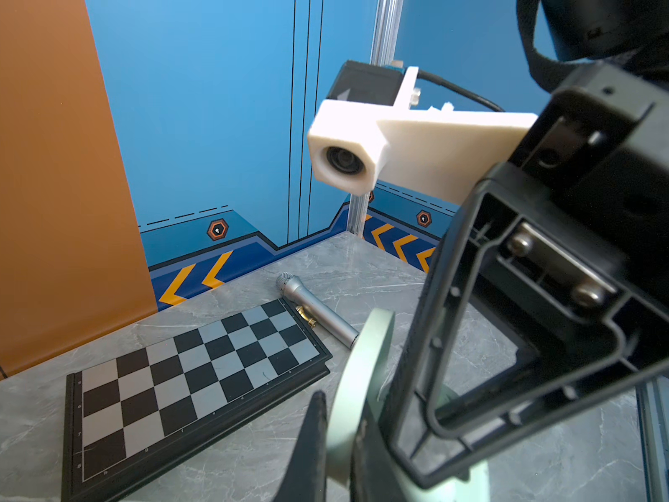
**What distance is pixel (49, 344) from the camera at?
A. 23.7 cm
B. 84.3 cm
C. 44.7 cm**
C

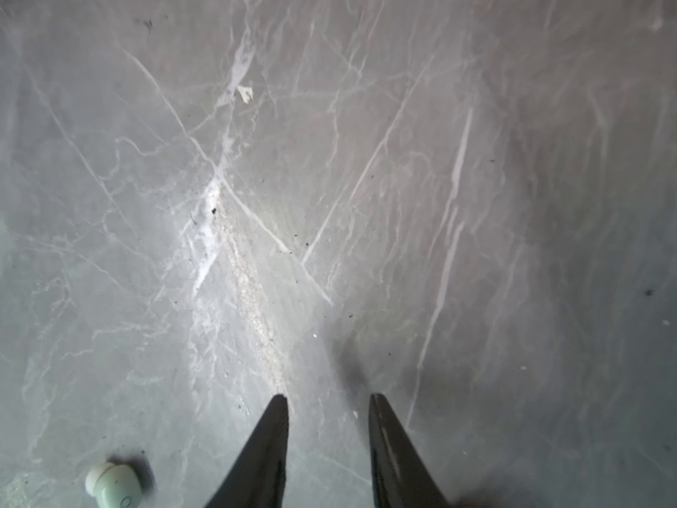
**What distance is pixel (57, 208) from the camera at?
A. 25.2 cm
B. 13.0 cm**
B

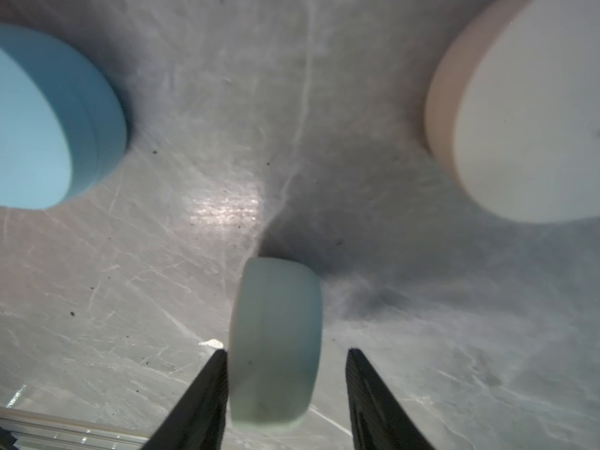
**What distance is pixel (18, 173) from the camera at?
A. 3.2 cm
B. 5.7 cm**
B

